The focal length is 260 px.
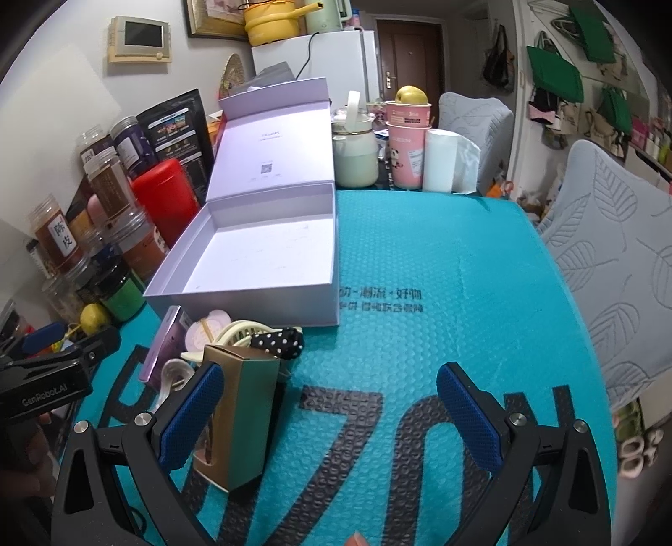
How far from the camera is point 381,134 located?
1.877ft

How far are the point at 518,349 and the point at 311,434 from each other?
216 mm

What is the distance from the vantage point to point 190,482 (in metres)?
0.151

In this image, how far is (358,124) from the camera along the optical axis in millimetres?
393

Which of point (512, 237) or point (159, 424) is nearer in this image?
point (159, 424)

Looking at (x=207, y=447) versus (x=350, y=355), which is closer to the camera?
(x=207, y=447)

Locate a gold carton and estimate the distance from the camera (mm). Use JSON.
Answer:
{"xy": [248, 416], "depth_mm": 146}

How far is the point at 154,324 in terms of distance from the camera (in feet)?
0.940

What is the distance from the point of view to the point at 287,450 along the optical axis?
0.176 m

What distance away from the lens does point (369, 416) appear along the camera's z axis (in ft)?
0.631

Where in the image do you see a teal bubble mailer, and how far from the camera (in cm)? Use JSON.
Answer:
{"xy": [441, 273], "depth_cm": 29.5}

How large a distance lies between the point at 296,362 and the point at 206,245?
27.1 centimetres

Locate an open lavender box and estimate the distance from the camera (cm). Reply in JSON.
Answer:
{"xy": [252, 306], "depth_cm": 24.4}

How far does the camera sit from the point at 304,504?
0.143m

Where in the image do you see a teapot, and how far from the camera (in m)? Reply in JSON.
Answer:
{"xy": [355, 147], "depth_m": 0.419}

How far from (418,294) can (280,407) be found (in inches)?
7.30

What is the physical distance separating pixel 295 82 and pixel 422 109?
24.8 centimetres

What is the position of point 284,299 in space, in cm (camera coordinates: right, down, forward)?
(-4.3, 1.2, 23.7)

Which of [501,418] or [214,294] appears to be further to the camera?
[214,294]

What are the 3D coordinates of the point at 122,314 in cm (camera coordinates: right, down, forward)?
(-30.3, 4.1, 28.4)

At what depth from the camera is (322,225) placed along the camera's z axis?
39.0 cm
